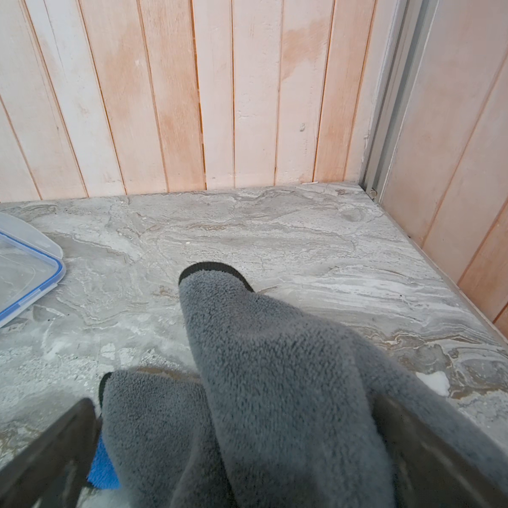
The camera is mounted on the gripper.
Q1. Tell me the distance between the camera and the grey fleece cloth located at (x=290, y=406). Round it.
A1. about 8 cm

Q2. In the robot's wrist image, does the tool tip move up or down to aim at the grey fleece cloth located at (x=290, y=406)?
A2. up

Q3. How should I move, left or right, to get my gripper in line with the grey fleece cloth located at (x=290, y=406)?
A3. right

